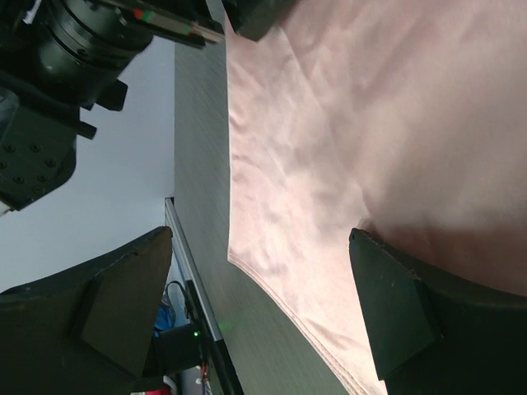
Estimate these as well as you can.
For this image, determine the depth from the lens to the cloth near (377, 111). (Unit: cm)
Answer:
13.5 cm
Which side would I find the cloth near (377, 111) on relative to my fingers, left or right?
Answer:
Right
